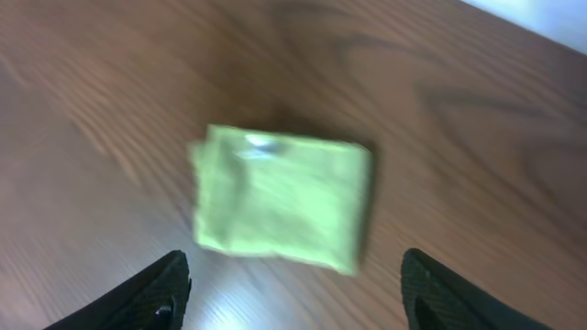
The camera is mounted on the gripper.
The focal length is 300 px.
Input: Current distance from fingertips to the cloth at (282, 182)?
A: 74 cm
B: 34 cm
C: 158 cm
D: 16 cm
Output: D
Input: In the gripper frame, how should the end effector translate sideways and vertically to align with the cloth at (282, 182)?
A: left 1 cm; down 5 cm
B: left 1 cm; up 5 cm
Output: A
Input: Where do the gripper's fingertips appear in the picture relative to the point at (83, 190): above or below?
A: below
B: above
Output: A
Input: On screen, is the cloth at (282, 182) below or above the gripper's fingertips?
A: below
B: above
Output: B
